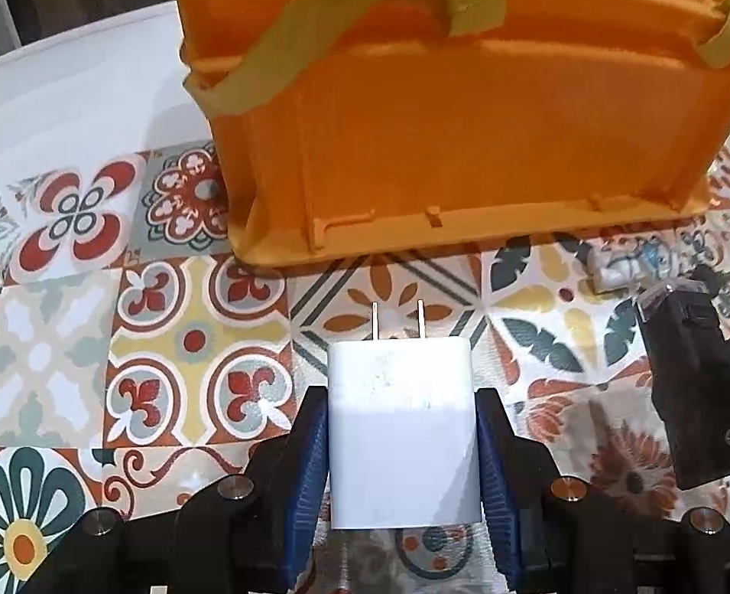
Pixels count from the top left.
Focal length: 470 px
Looking through the camera, the surface at (682, 192) is about 226 mm away.
In camera coordinates, the surface at (704, 119) has a depth of 181 mm.
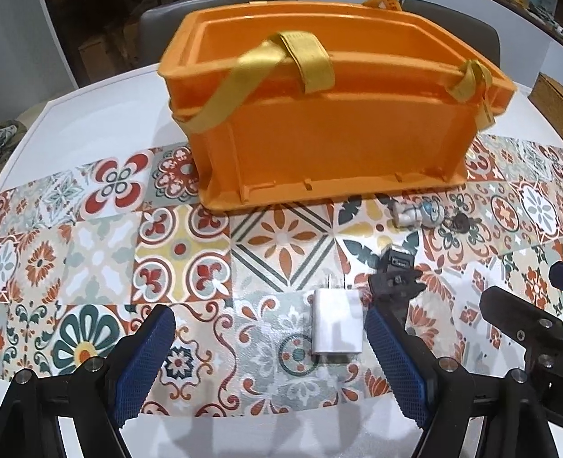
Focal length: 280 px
Looking through the camera, the surface at (480, 106) is about 165 mm away.
In camera coordinates, the surface at (224, 29) has a depth of 246 mm.
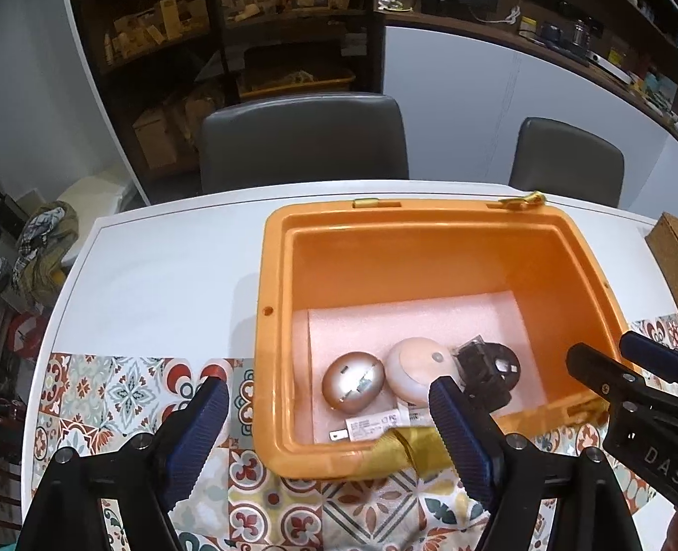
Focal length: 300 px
Looking through the camera, the surface at (476, 79) is about 667 mm away.
In camera coordinates, the surface at (279, 85) has a depth of 792 mm.
